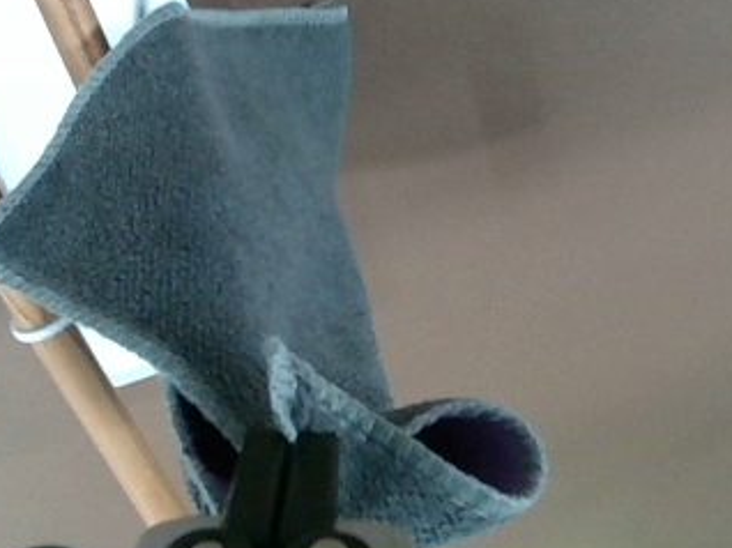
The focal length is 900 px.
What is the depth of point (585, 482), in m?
0.54
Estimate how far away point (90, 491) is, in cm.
46.8
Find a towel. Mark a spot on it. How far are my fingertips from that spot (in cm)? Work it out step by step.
Where the fingertips would meet: pixel (289, 515), depth ~ 16.4 cm
Towel: pixel (178, 224), depth ~ 19.6 cm
Forward = object depth - fingertip depth = 19.6 - 16.4 = 3.2 cm
Right of the fingertips ~ -2.6 cm
Down from the fingertips ~ -5.2 cm
Straight-line distance = sqrt(forward**2 + right**2 + down**2) = sqrt(3.2**2 + (-2.6)**2 + (-5.2)**2) = 6.6 cm
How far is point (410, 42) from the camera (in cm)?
38.8
